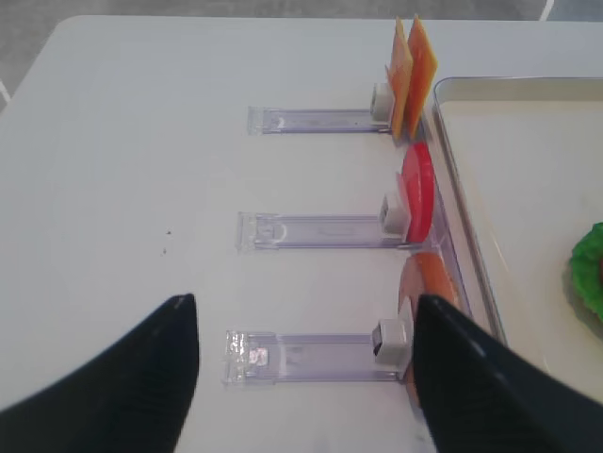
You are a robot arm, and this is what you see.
So how far away from us is the point at column 403, row 349 in this picture?
a: 3.8 cm b: 7.6 cm c: 30.2 cm d: 15.2 cm
Answer:
c
So how far away from us is the point at column 312, row 357 in this picture?
a: 33.7 cm b: 18.4 cm
Answer:
a
So how far away from us is the point at column 431, row 323 in this picture?
a: 10.3 cm b: 2.8 cm c: 5.4 cm d: 19.8 cm
Answer:
a
So how far away from us is the point at column 551, row 56 in this picture?
a: 102.2 cm b: 57.1 cm
Answer:
b
So how far away from us is the point at column 105, row 285 in this picture?
a: 37.6 cm b: 80.5 cm
Answer:
a
